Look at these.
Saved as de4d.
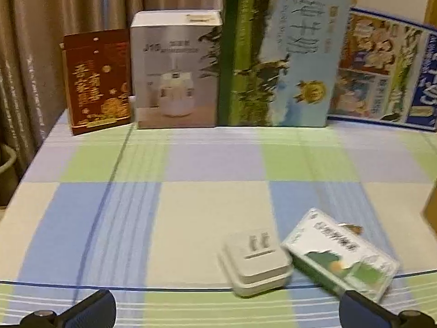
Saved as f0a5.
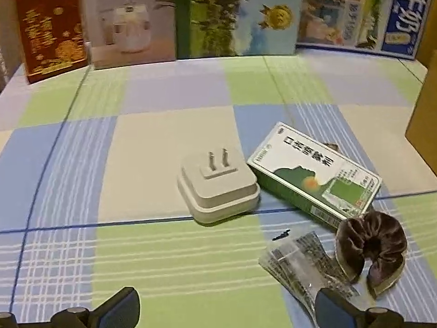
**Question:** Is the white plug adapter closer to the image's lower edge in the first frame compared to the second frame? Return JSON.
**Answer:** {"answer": "yes"}

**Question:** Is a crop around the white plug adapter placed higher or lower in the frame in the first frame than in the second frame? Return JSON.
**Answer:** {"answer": "lower"}

